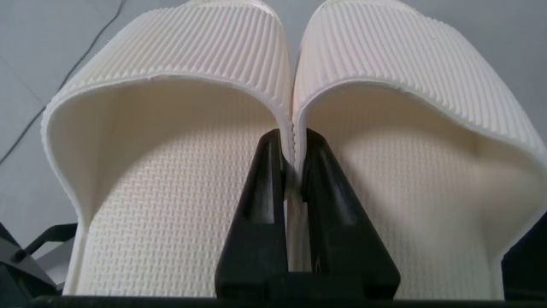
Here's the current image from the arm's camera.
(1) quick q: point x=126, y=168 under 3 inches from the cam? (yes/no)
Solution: no
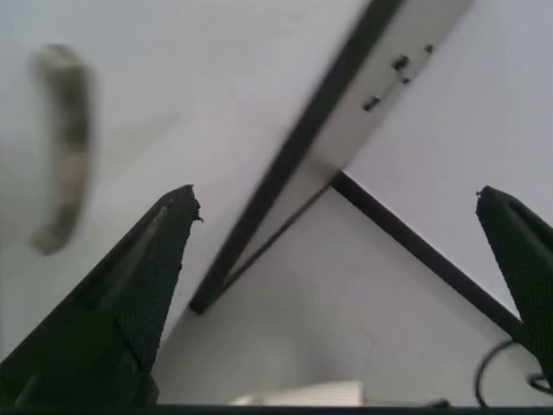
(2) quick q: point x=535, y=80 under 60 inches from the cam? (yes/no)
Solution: yes
